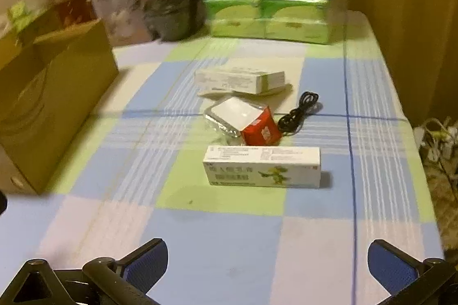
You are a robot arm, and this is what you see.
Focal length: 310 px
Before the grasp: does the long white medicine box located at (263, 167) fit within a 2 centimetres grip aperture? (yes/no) No
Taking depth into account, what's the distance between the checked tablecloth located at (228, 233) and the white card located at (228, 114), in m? 0.159 metres
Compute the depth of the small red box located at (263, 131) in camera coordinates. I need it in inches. 14.4 inches
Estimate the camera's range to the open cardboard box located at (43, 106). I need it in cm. 35.6 centimetres
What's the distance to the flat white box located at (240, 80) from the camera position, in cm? 41.2 centimetres
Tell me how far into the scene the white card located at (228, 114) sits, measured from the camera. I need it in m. 0.390 metres
